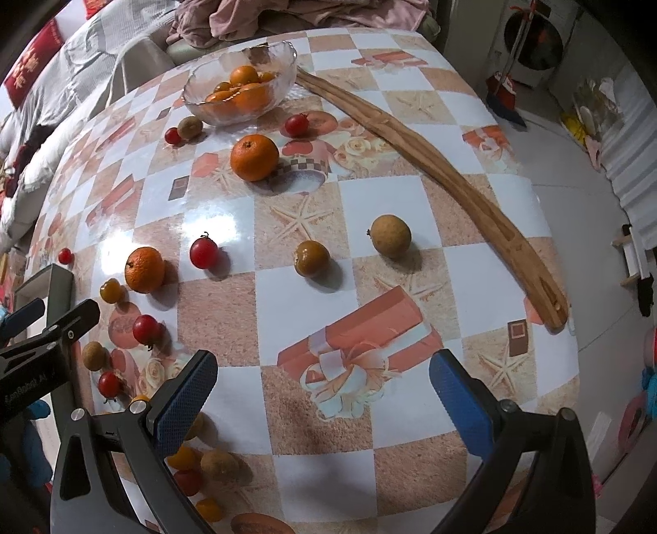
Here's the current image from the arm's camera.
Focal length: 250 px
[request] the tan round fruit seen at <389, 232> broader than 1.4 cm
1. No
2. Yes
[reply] 2.
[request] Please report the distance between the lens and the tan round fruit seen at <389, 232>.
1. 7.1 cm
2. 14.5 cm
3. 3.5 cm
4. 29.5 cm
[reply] 2.
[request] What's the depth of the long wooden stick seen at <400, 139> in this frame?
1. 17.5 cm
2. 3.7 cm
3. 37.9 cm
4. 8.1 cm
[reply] 1.
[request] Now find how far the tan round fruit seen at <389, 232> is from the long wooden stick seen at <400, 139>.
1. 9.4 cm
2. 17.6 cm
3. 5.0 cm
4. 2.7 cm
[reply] 1.
